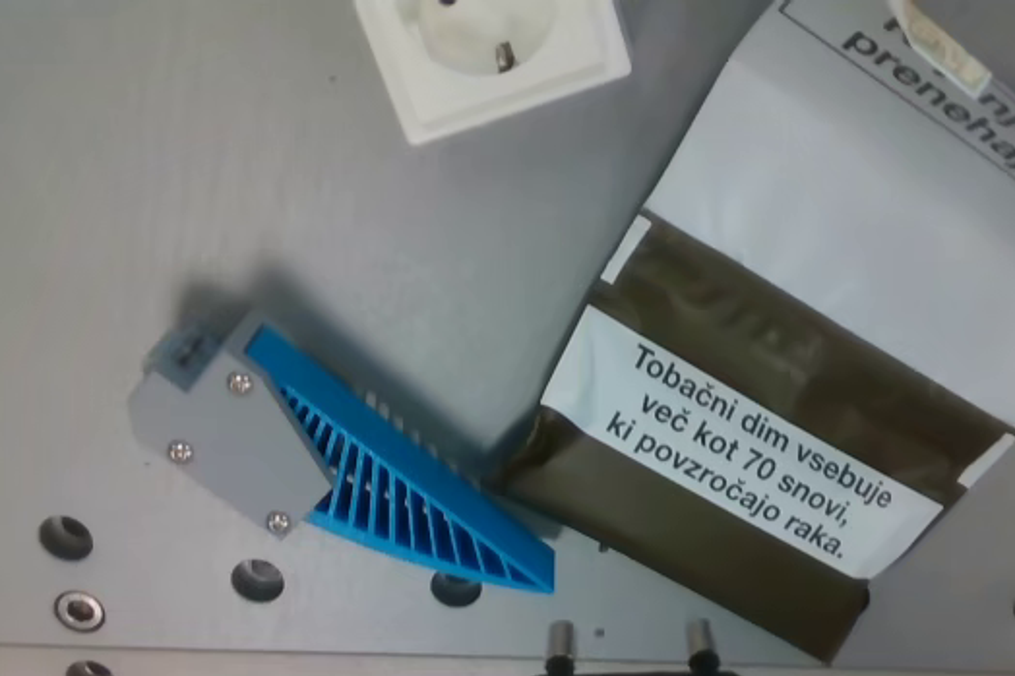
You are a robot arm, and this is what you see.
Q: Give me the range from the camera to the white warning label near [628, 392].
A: Approx. 377 millimeters.
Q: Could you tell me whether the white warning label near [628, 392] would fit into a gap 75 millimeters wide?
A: Yep.
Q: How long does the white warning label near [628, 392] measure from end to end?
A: Approx. 138 millimeters.
